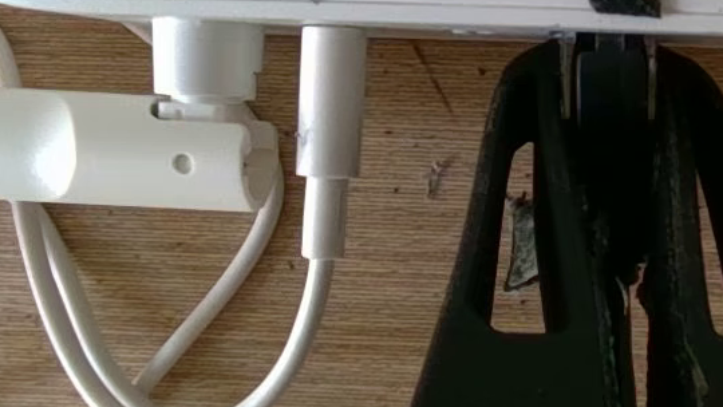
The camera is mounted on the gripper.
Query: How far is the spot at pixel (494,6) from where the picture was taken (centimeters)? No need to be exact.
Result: 11 centimeters
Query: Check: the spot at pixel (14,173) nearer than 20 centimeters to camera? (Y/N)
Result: Y
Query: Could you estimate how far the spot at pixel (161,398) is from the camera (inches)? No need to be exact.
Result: 7 inches
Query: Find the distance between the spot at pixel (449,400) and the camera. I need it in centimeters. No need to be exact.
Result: 8 centimeters
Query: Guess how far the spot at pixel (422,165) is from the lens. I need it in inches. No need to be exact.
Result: 6 inches
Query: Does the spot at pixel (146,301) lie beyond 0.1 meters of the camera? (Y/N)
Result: Y
